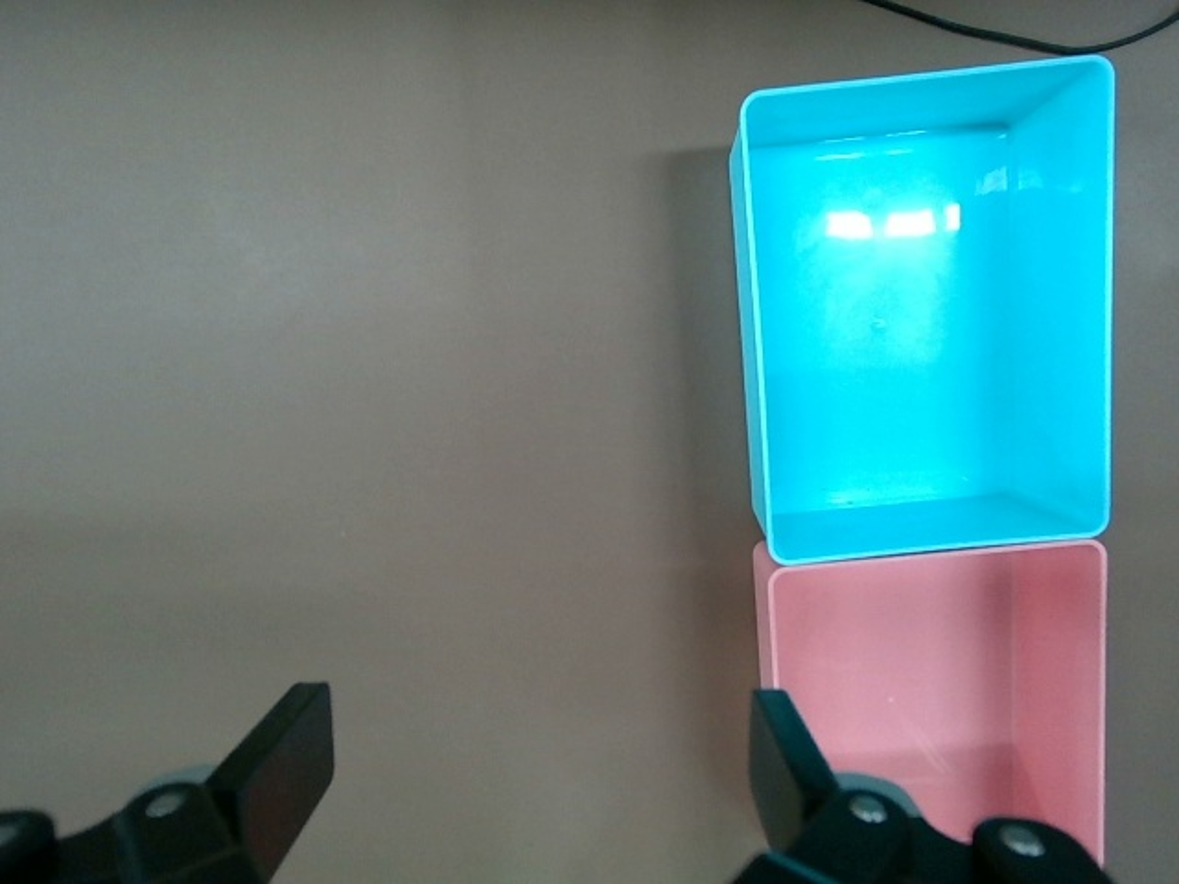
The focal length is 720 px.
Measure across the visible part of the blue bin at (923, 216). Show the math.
Real span ≈ 32.4 cm
Edge pixels: (918, 76), (951, 547)
Span in the image = √((951 - 918)² + (547 - 76)²) = 472 px
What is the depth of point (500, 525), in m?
0.608
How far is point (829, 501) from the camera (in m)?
0.604
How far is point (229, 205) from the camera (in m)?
0.573
